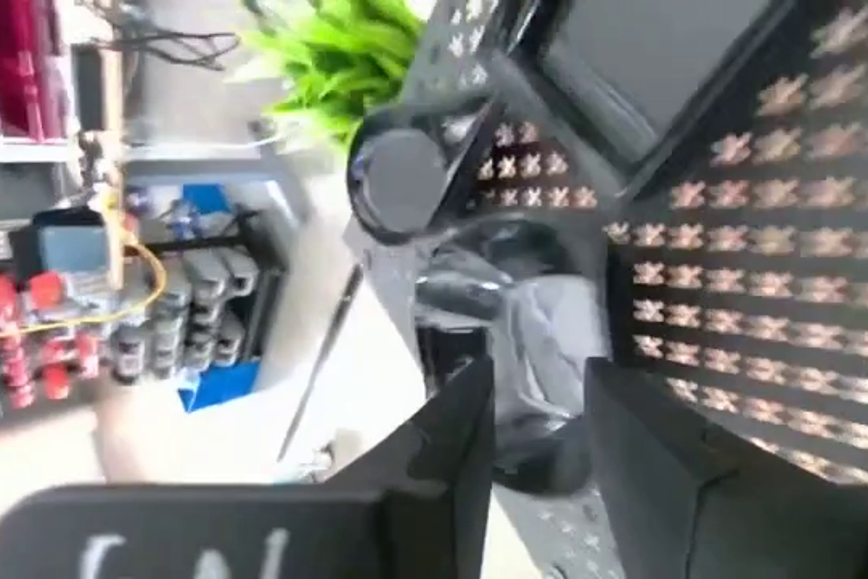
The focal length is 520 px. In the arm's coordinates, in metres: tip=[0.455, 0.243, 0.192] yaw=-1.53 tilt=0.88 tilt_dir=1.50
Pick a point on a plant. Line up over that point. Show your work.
Plant: pixel (336, 45)
Going straight down, the gripper lands at: (695, 328)
Offset right in the image ≈ -0.200 m
Offset up in the image ≈ 0.102 m
Image right, in the arm's axes = (cos(yaw), sin(yaw)) = (cos(-1.53), sin(-1.53)) = (0.041, -0.999)
Image up, in the arm's axes = (-sin(yaw), cos(yaw)) = (0.999, 0.041)
Move = offset right × image right + offset up × image up = -0.200 × (0.041, -0.999) + 0.102 × (0.999, 0.041) = (0.094, 0.204) m
Target = tip + move = (0.455, 0.243) + (0.094, 0.204) = (0.549, 0.447) m
Length of the move = √(0.094² + 0.204²) = 0.225 m
Lined up already (within 0.02 m)? 0.225 ≥ 0.02, so no
